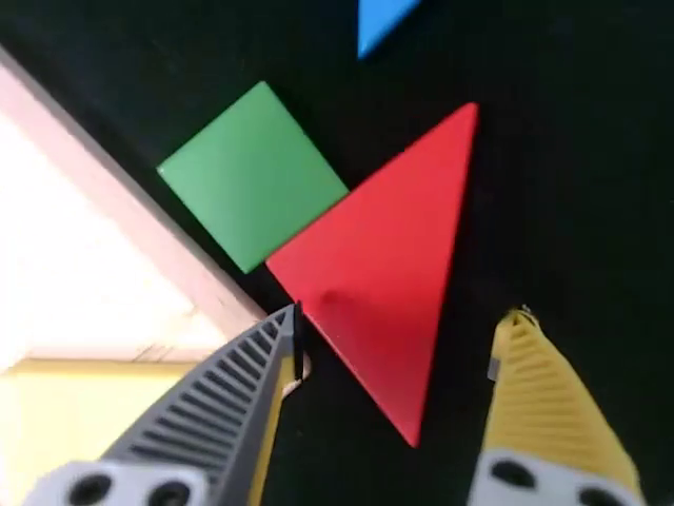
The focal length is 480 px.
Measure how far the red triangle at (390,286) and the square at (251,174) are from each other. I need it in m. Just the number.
0.047
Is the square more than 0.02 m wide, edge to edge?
Yes.
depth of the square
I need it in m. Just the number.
0.121
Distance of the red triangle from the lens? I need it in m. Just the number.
0.128
